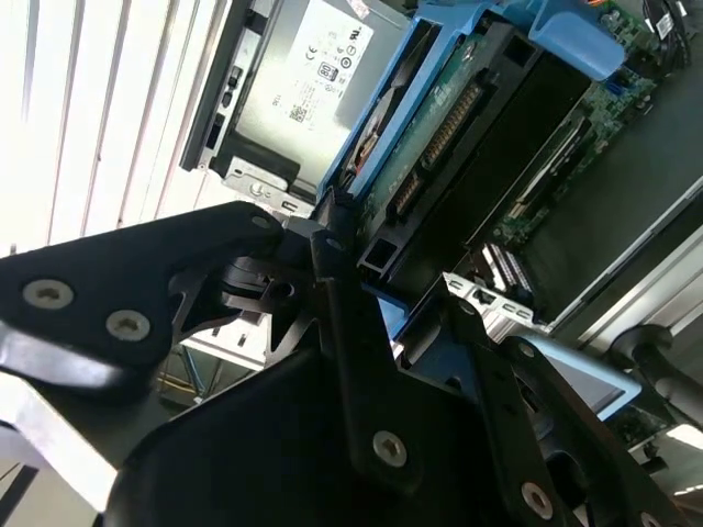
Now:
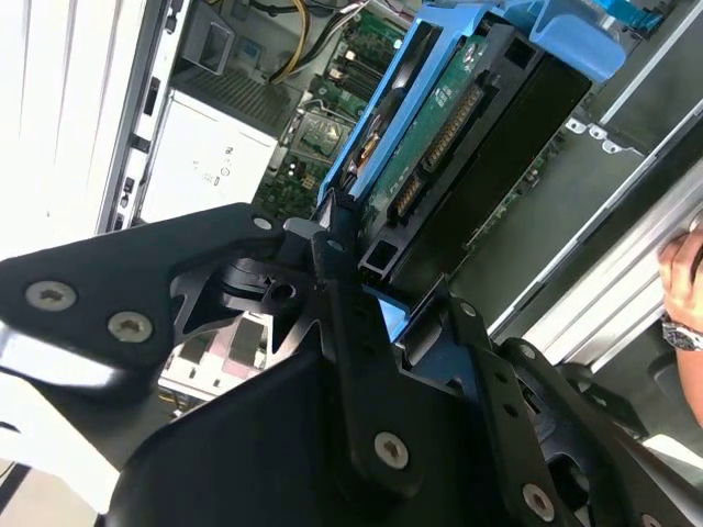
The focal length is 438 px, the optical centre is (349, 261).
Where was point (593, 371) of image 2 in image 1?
[673, 334]
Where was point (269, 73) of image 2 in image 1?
out of view
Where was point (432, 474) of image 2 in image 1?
on the gripper
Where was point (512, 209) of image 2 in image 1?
[613, 142]
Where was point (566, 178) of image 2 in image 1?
[694, 93]
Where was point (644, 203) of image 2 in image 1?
out of view
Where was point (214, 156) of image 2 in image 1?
[332, 39]
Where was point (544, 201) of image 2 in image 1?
[664, 123]
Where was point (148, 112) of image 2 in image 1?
out of view
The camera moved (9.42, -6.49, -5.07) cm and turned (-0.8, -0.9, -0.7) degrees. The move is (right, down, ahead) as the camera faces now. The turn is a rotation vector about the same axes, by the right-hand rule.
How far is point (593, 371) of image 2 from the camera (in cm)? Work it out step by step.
Same point in image 1: (673, 334)
Lens distortion: small
Without the rotation = (673, 334) rotated by (0.8, 0.9, 0.7) degrees = (682, 333)
Shift in x = 682 - 593 = 89 px
Pixels from centre = 682 - 349 = 333 px
Depth = (focal length * move right - pixels from centre * move ahead) / shift = (438 * 9.42 - 333 * (-5.07)) / 89 = (4125.96 - (-1688.31)) / 89 = 5814.27 / 89 = 65.3 cm
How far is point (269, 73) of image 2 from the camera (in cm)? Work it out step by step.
Same point in image 1: out of view, so can't triangulate
Estimated depth ~ 42.7 cm
